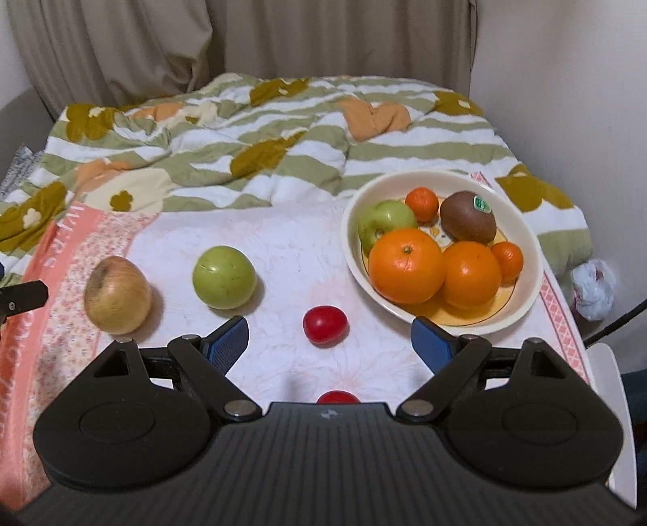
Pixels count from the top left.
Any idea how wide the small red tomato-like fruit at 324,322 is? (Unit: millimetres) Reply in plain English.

The real width of the small red tomato-like fruit at 324,322 is roughly 35 mm.

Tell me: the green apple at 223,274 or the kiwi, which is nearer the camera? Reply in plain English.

Weighing the green apple at 223,274 against the kiwi for camera distance, the nearer is the green apple.

